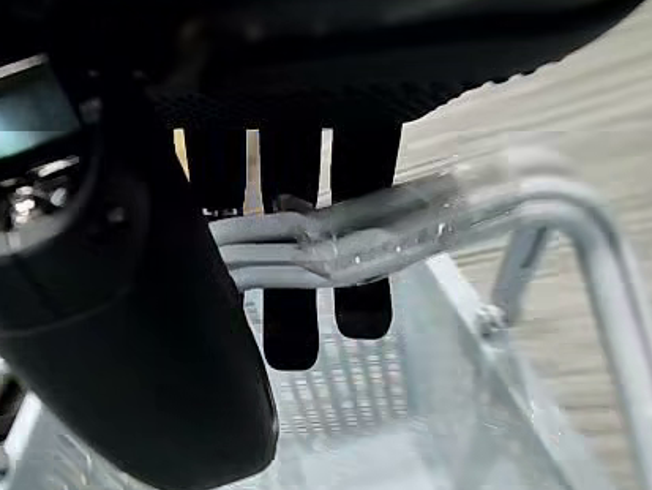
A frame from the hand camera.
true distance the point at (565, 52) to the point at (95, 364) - 0.08 meters
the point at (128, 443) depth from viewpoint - 0.07 meters
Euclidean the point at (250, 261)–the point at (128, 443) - 0.04 meters
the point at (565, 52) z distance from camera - 0.07 meters
